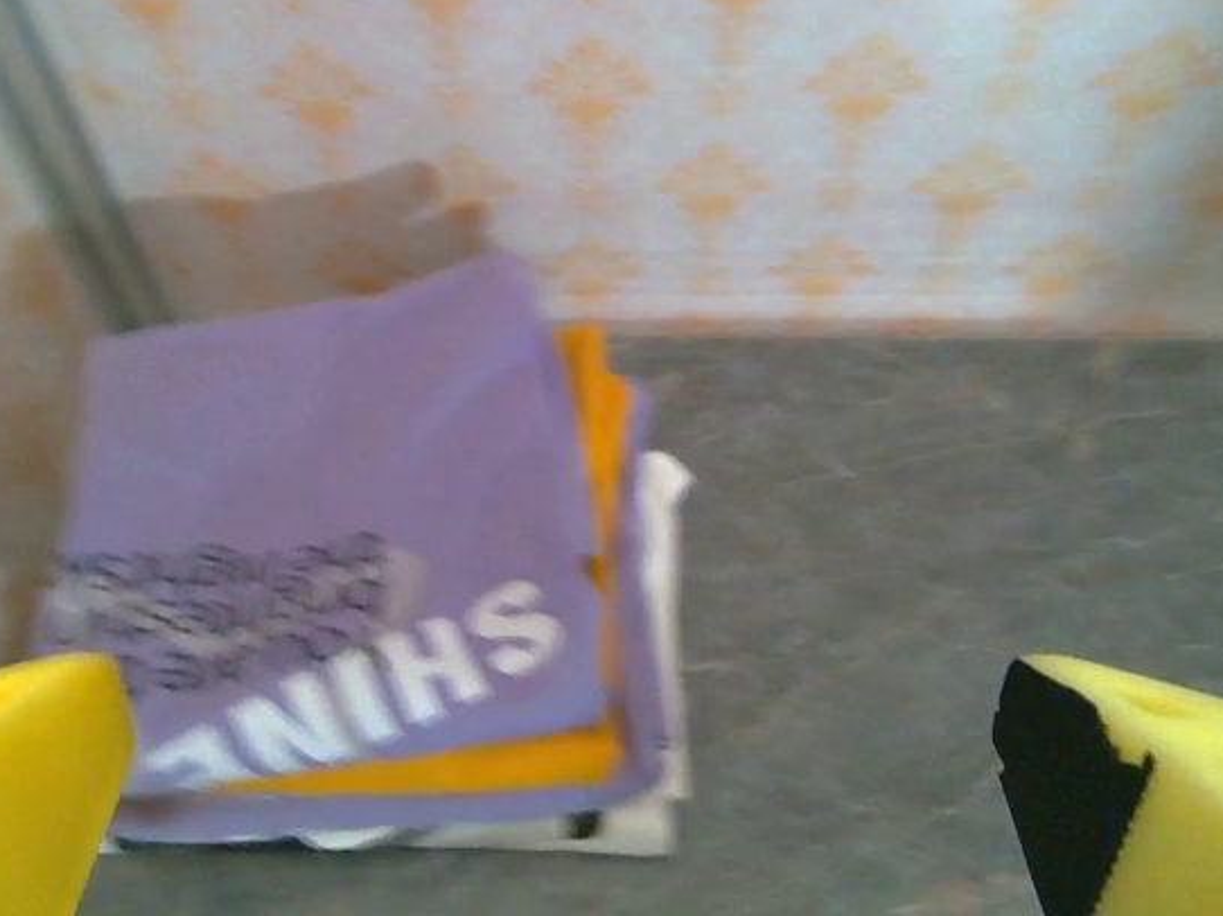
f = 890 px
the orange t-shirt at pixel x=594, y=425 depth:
38.7 cm
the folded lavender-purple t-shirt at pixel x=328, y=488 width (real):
20.0 cm
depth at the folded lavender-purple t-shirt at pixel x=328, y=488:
35.8 cm
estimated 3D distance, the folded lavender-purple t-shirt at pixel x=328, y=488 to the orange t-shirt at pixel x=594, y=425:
11.5 cm
